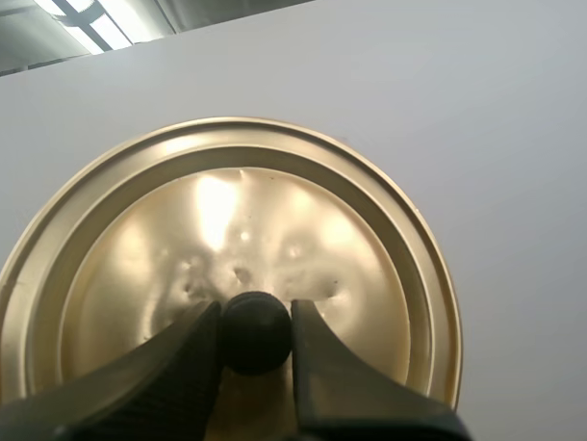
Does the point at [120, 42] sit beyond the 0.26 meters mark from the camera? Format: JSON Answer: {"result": true}
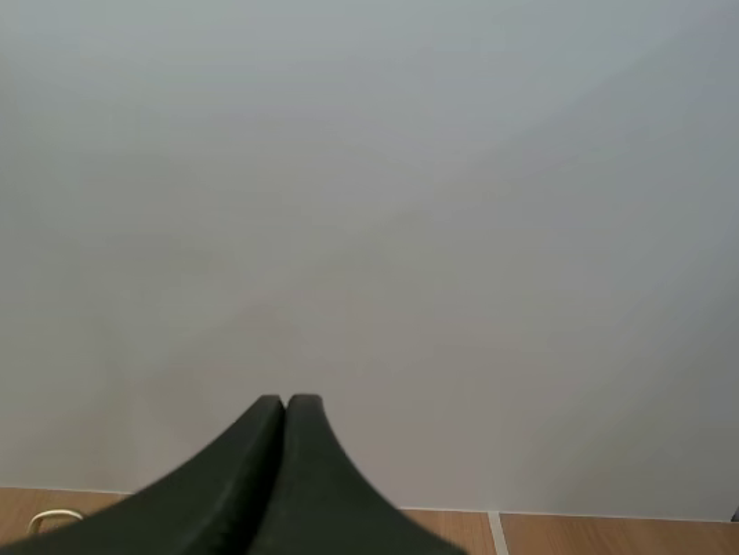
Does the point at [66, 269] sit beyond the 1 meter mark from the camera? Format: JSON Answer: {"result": false}
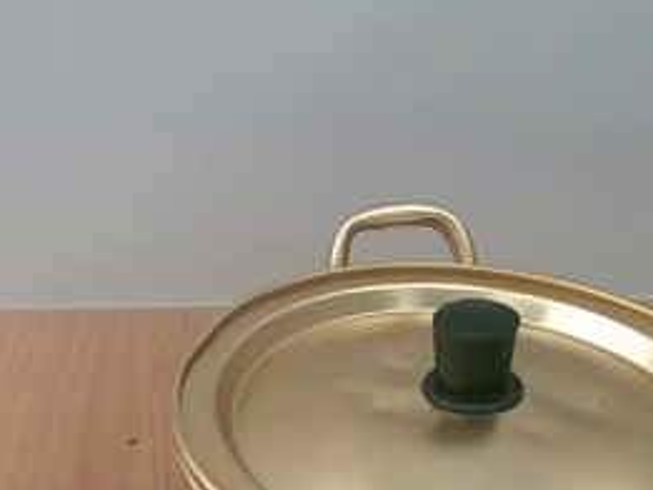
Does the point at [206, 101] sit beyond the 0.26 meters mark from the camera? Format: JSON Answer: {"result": true}
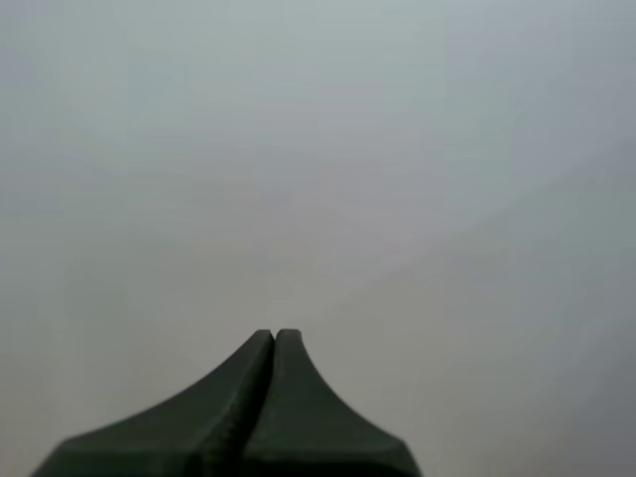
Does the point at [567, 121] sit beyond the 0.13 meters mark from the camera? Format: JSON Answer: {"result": true}
